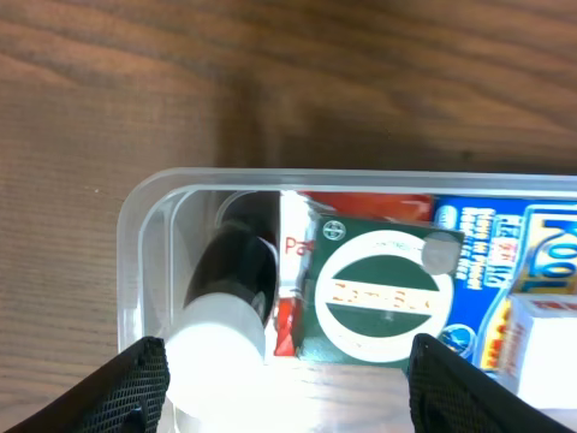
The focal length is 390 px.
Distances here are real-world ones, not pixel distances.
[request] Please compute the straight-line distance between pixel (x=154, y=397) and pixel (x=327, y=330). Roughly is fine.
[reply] 4 inches
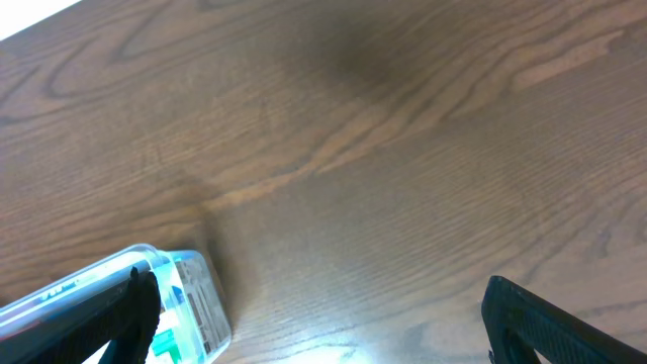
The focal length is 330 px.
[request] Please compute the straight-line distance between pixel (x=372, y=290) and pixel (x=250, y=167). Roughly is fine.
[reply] 7 inches
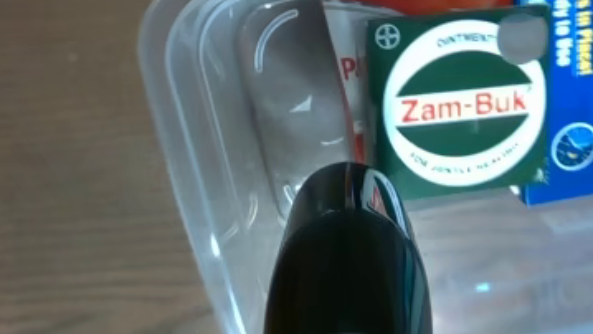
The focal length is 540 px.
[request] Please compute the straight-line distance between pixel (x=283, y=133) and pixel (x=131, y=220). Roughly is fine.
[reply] 3 inches
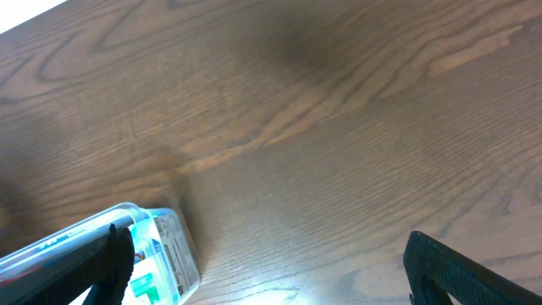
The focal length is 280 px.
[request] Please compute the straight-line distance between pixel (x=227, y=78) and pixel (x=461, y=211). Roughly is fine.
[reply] 13 inches
